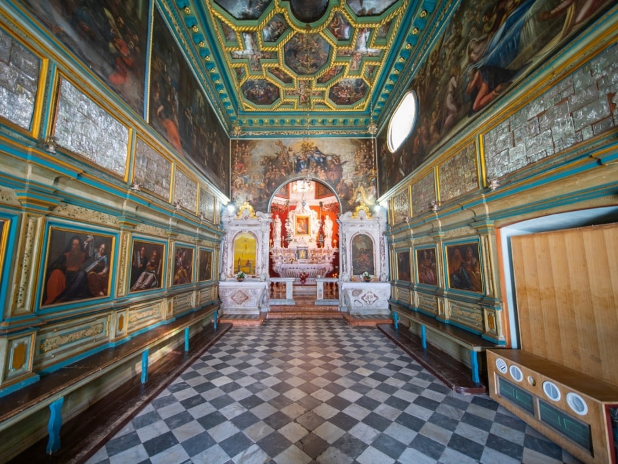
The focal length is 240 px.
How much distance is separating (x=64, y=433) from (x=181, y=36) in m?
8.39

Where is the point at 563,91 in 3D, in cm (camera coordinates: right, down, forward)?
(325, -179, 326)

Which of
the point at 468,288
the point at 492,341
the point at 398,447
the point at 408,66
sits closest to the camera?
the point at 398,447

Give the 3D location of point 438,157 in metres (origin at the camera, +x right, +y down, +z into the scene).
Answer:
(3.15, -1.83, 6.10)

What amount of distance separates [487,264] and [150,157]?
700cm

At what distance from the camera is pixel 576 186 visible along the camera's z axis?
123 inches

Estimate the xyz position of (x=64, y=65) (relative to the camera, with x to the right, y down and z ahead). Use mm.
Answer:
(-3226, -2185, 3081)

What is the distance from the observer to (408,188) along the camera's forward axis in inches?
312

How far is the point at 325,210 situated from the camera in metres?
17.8

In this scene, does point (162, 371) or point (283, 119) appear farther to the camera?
point (283, 119)

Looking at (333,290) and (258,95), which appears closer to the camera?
(258,95)

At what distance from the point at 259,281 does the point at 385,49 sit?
922 cm

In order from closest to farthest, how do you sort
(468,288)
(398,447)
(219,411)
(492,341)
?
1. (398,447)
2. (219,411)
3. (492,341)
4. (468,288)

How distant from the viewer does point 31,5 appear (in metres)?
2.67

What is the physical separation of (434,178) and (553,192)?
3193 mm

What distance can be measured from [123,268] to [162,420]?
2.55 m

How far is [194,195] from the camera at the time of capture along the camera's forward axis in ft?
24.0

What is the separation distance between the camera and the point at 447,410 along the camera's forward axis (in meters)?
3.54

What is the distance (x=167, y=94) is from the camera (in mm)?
5704

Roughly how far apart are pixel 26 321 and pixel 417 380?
18.5ft

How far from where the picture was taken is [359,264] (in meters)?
10.3

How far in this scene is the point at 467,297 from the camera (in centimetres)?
512

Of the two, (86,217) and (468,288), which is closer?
(86,217)
